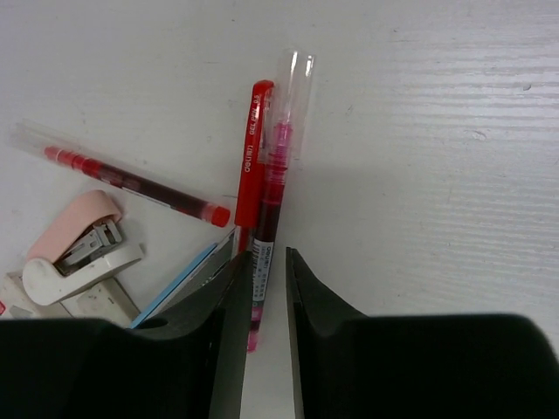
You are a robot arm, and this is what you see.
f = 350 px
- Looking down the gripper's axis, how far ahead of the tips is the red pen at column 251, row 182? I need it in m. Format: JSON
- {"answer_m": 0.027}
